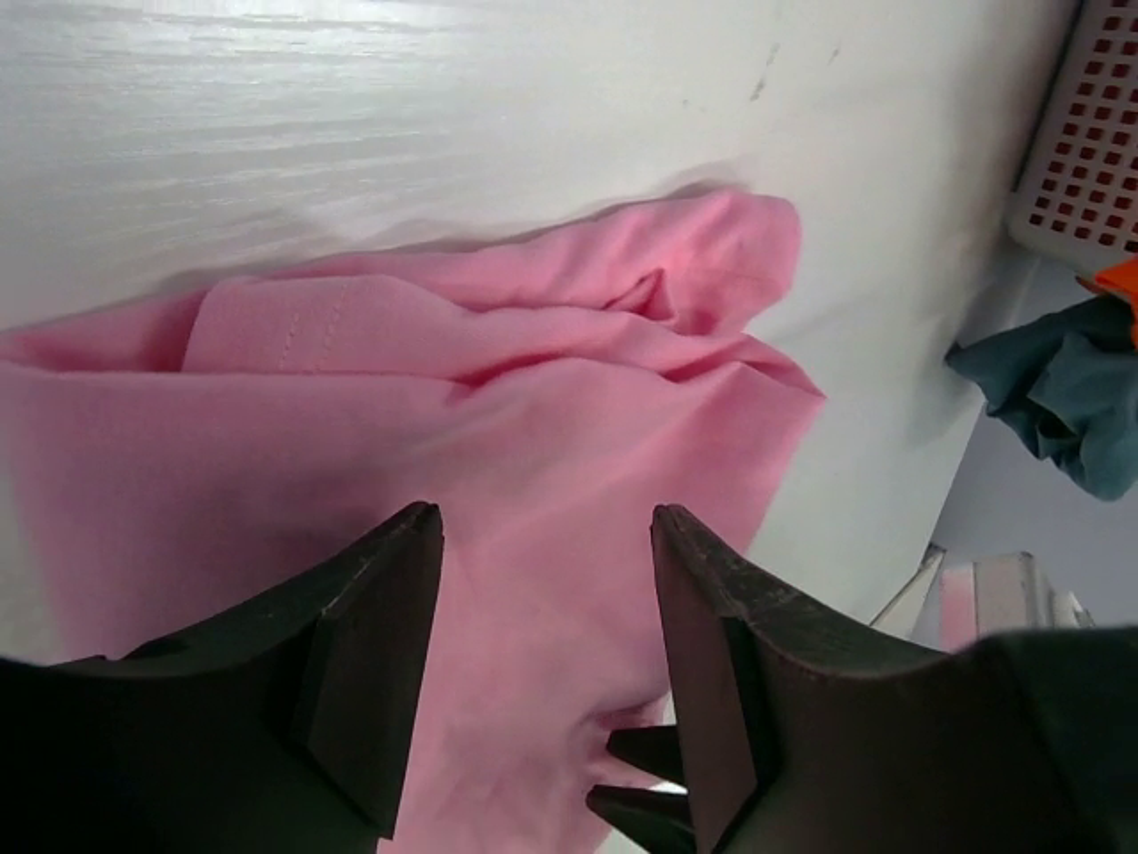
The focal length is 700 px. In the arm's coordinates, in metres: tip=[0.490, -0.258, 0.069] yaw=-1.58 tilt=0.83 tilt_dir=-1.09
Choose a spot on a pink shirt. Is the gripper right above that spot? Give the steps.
Pink shirt: pixel (445, 445)
Spot straight below the gripper: (454, 453)
Gap right in the image: about -0.002 m
Gap up in the image: about 0.003 m
Image right, in the arm's axes = (cos(yaw), sin(yaw)) = (cos(-1.58), sin(-1.58)) = (-0.009, -1.000)
Image up, in the arm's axes = (-sin(yaw), cos(yaw)) = (1.000, -0.009)
Move = gap right * image right + gap up * image up = -0.002 * (-0.009, -1.000) + 0.003 * (1.000, -0.009) = (0.003, 0.002) m
Target = tip + move = (0.490, -0.258) + (0.003, 0.002) = (0.493, -0.256) m
Distance to move = sqrt(0.003^2 + 0.002^2) = 0.004 m
Lined up (within 0.02 m)? 0.004 < 0.02, so yes
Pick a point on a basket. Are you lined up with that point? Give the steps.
Basket: pixel (1085, 143)
Spot straight below the gripper: (454, 453)
Gap right in the image: about 0.425 m
Gap up in the image: about 0.032 m
Image right, in the arm's axes = (cos(yaw), sin(yaw)) = (cos(-1.58), sin(-1.58)) = (-0.009, -1.000)
Image up, in the arm's axes = (-sin(yaw), cos(yaw)) = (1.000, -0.009)
Move = gap right * image right + gap up * image up = 0.425 * (-0.009, -1.000) + 0.032 * (1.000, -0.009) = (0.028, -0.425) m
Target = tip + move = (0.490, -0.258) + (0.028, -0.425) = (0.518, -0.683) m
Distance to move = sqrt(0.028^2 + (-0.425)^2) = 0.426 m
Lined up (within 0.02 m)? 0.426 >= 0.02, so no
